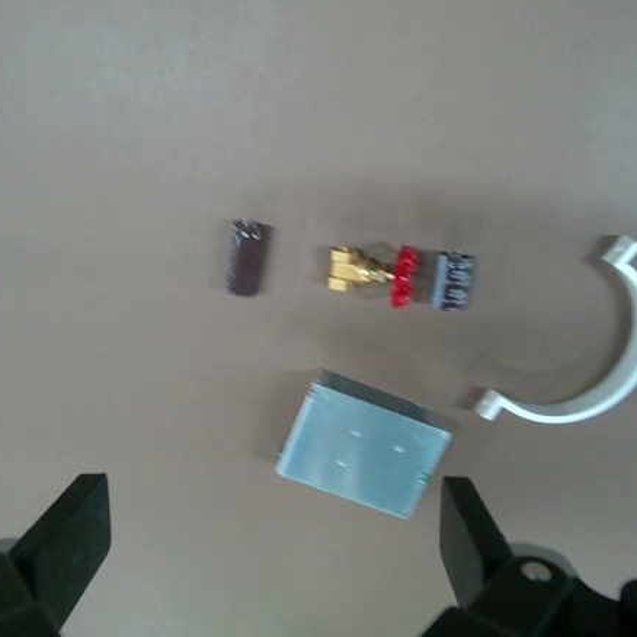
With pixel x growing to the right, is the x of the dark brown electrolytic capacitor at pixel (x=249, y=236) minus the x of the white curved strip negative or positive? negative
Which of the white curved strip or the dark brown electrolytic capacitor does not have the other one to its left, from the camera's view? the dark brown electrolytic capacitor
